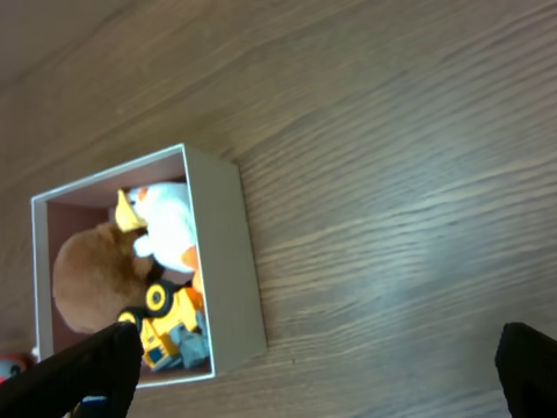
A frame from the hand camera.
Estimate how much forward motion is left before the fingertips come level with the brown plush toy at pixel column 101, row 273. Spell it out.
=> Twenty-three centimetres.
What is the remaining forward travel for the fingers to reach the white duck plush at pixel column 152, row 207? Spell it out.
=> Twenty-six centimetres.
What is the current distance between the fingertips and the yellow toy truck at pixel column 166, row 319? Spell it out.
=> Twenty-nine centimetres.
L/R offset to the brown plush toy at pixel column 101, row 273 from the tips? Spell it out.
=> Twenty-one centimetres to the left.
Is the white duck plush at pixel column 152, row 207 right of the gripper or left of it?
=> Left.
